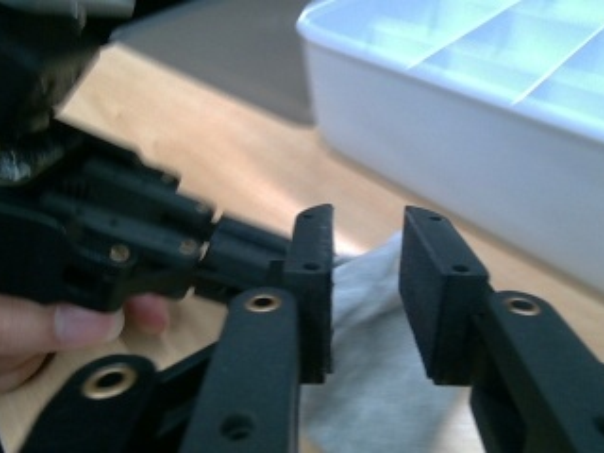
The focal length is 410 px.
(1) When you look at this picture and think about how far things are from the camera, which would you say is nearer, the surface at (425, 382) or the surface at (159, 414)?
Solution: surface at (159, 414)
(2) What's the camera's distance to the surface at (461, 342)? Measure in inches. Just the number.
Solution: 2.9
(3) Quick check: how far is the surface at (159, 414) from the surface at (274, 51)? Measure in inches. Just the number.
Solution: 14.3
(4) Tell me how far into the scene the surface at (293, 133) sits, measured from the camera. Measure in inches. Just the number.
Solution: 11.2
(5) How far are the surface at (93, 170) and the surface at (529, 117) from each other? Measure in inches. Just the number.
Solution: 6.2
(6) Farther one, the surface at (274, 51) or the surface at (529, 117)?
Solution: surface at (274, 51)
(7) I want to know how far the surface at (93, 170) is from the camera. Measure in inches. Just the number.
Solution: 5.9
